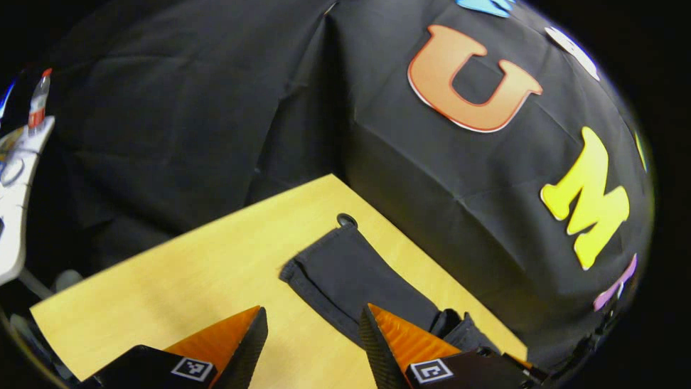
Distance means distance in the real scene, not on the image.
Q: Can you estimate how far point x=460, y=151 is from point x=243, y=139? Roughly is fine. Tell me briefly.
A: The distance is about 22 inches.
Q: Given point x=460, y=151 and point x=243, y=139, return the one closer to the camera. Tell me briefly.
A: Point x=460, y=151 is nearer.
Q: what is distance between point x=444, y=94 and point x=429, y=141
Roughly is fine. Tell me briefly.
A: Somewhere around 6 inches.
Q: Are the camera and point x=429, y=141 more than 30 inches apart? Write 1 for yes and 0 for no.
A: 0
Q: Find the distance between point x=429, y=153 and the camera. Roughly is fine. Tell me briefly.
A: 20 inches or so.
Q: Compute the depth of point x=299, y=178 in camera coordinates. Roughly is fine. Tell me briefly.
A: Point x=299, y=178 sits about 28 inches away.
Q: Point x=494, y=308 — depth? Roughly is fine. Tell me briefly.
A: Point x=494, y=308 sits about 20 inches away.
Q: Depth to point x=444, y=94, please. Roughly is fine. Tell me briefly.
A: 18 inches from the camera.
